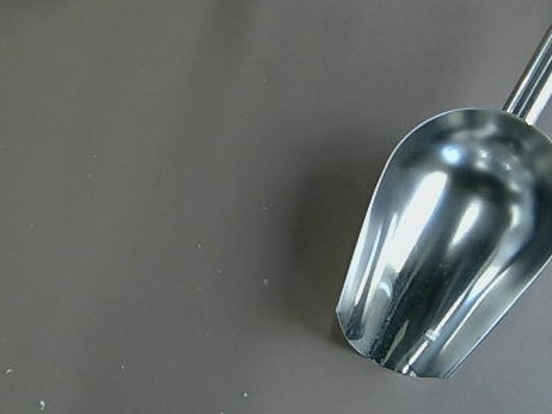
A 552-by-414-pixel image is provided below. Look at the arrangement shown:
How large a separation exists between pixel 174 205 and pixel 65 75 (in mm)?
106

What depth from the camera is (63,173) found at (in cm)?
38.2

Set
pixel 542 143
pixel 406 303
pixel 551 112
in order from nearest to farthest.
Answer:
1. pixel 542 143
2. pixel 406 303
3. pixel 551 112

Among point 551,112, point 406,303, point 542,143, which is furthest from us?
point 551,112

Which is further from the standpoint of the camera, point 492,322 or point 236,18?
point 236,18

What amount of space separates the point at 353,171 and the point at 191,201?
0.312 feet

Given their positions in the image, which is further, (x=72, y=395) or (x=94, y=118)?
(x=94, y=118)

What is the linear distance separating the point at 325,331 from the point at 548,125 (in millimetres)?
176

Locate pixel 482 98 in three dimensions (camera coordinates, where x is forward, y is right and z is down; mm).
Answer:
(382, 121, -63)

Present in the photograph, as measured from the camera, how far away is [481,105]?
0.38 m

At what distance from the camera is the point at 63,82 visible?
0.39m

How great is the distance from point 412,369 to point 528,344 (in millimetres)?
69

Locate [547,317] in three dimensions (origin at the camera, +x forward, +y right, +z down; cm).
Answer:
(35.6, 14.9, 6.1)

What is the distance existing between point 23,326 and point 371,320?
0.20m

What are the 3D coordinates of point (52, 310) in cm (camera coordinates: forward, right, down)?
(36.7, -12.7, 5.9)

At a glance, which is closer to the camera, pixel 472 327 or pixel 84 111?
pixel 472 327

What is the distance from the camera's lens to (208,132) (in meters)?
0.38

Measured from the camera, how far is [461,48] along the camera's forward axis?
0.39m

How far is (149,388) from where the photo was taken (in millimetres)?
357

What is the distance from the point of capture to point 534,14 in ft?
1.28

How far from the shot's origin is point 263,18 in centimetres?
39.6

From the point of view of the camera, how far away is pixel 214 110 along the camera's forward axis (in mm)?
386

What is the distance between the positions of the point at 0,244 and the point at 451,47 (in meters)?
0.29
